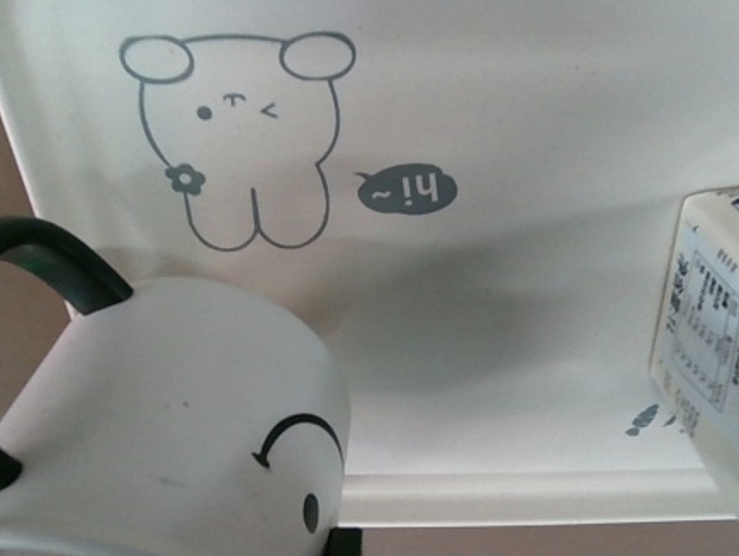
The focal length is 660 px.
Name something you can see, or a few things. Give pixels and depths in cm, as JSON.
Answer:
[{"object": "cup", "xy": [133, 465], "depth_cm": 11.7}]

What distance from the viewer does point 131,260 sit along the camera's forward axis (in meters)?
0.201

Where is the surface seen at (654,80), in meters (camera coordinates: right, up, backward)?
(0.074, 0.051, -0.174)

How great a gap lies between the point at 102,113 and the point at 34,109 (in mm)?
17

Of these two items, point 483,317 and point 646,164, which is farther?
point 483,317

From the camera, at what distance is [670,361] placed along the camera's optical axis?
20.9 cm

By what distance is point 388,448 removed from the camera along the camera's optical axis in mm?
249

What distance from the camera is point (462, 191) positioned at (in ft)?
0.627

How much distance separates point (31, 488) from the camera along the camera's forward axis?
11.0cm

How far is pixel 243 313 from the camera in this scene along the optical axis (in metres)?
0.163

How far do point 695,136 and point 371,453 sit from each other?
153mm

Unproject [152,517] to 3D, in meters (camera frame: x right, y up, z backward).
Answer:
(-0.037, -0.041, -0.110)

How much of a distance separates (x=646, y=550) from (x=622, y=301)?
14.3 cm

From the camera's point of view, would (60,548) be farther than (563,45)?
No

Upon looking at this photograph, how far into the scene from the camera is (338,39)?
16.8 centimetres

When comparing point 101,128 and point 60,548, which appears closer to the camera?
point 60,548

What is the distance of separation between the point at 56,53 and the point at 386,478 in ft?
0.605

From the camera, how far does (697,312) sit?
0.614 ft
